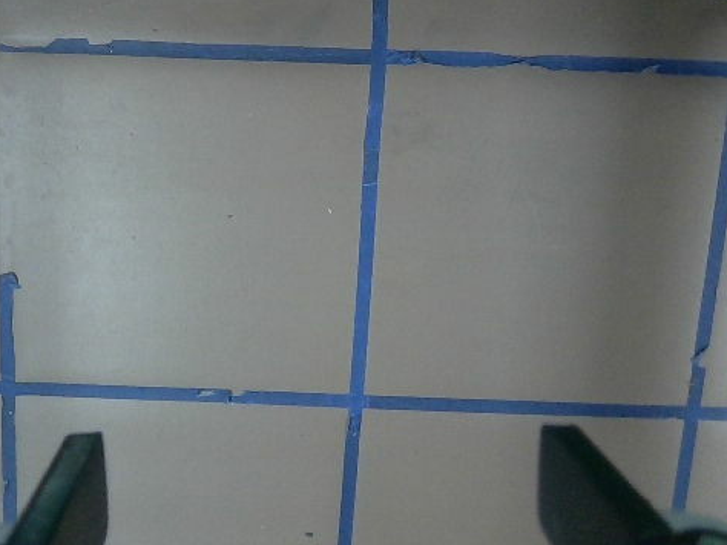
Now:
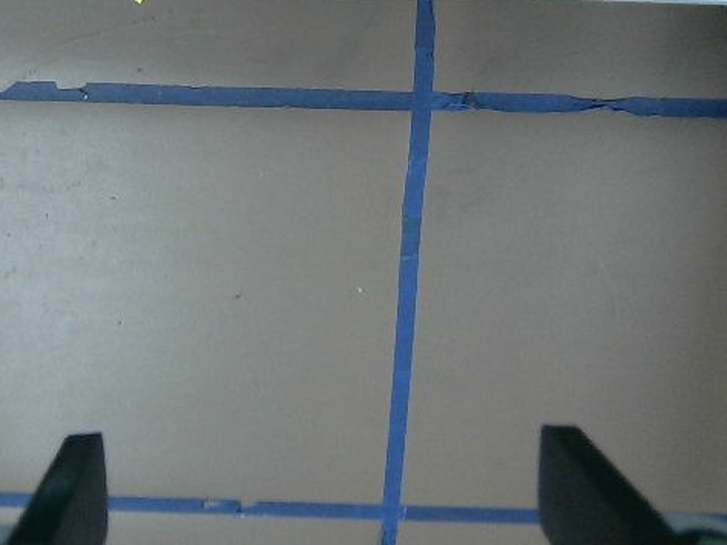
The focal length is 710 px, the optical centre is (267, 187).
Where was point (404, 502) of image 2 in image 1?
[367, 392]
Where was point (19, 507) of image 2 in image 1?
[46, 396]
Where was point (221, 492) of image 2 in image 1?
[214, 382]
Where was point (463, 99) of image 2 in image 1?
[411, 55]
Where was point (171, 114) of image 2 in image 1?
[178, 65]
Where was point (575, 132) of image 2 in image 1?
[501, 82]
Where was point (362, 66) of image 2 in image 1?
[331, 28]
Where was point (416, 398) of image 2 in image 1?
[376, 302]
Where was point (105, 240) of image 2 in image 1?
[123, 168]
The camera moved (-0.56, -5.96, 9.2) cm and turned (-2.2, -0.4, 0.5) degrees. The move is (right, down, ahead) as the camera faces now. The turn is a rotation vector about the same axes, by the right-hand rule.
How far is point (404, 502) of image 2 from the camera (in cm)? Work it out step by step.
Match in image 1: (367, 392)
Lens distortion: small
Corrected for the turn = (367, 392) rotated by (2.2, 0.4, -0.5) degrees = (373, 362)
Disparity in y = 362 - 502 = -140 px
Pixels from centre = 362 - 187 = 175 px
Depth = (focal length · move down - pixels from centre · move ahead) / disparity = (710 · (-5.96) - 175 · 9.2) / (-140) = (-4231.6 - 1610) / (-140) = -5841.6 / (-140) = 41.7 cm
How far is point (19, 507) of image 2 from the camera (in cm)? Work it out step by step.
Match in image 1: (46, 396)
Lens distortion: small
Corrected for the turn = (46, 396) rotated by (2.2, 0.4, -0.5) degrees = (55, 368)
Disparity in y = 368 - 507 = -139 px
Pixels from centre = 368 - 187 = 181 px
Depth = (focal length · move down - pixels from centre · move ahead) / disparity = (710 · (-5.96) - 181 · 9.2) / (-139) = (-4231.6 - 1665.2) / (-139) = -5896.8 / (-139) = 42.4 cm
